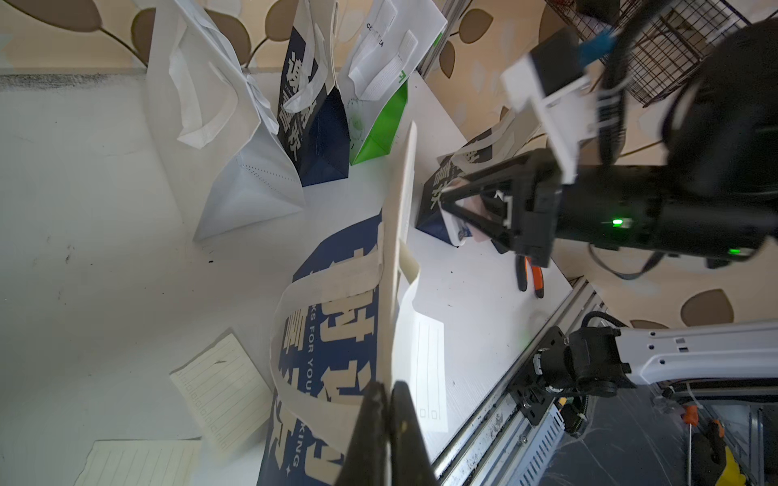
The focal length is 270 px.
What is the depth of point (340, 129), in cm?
39.0
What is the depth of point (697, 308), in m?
0.558
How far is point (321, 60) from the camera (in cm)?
33.1
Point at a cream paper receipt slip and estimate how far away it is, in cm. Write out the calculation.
Location: (223, 387)
Endpoints: (199, 355), (251, 433)
Size in pixels = √((251 - 199)² + (433 - 355)²) = 94 px
Physical size ≈ 10.1 cm
Depth = focal length · physical size / size in pixels = 270 · 10.1 / 94 = 29.0 cm
